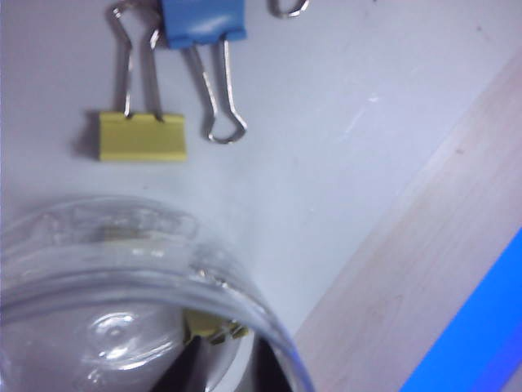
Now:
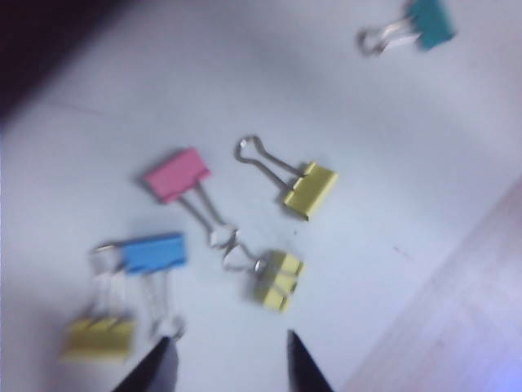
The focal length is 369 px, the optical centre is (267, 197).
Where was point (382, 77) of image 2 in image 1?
out of view
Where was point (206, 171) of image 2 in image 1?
out of view
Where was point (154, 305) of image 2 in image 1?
[206, 92]
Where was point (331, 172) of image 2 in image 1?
out of view
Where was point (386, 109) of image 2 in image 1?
out of view
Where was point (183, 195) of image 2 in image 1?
out of view
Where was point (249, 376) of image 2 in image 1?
[314, 175]
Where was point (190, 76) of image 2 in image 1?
out of view
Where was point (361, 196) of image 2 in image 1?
out of view
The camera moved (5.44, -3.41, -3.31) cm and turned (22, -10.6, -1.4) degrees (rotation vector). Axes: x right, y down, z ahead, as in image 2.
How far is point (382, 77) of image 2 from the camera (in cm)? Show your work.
Match in image 1: out of view, so can't triangulate
Estimated depth ≈ 19.6 cm
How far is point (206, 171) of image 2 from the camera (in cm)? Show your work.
Match in image 1: out of view, so can't triangulate
Estimated depth ≈ 17.1 cm
